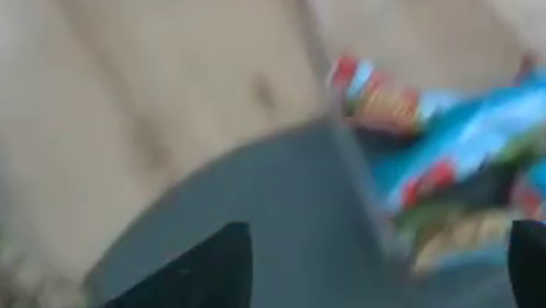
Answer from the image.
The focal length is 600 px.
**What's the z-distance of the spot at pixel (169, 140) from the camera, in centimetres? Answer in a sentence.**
Relative to the camera, the spot at pixel (169, 140) sits at a depth of 33.5 cm.

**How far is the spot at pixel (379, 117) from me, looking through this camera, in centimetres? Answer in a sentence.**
The camera sees the spot at pixel (379, 117) at a depth of 30.1 cm.

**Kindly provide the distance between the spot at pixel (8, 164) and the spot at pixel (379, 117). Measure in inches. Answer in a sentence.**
The estimated distance from the spot at pixel (379, 117) to the spot at pixel (8, 164) is 7.7 in.

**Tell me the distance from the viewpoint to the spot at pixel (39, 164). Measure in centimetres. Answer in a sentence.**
The spot at pixel (39, 164) appears at a camera distance of 33.3 cm.

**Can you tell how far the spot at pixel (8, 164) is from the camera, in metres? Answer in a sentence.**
The spot at pixel (8, 164) appears at a camera distance of 0.334 m.

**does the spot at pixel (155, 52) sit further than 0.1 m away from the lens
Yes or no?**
Yes

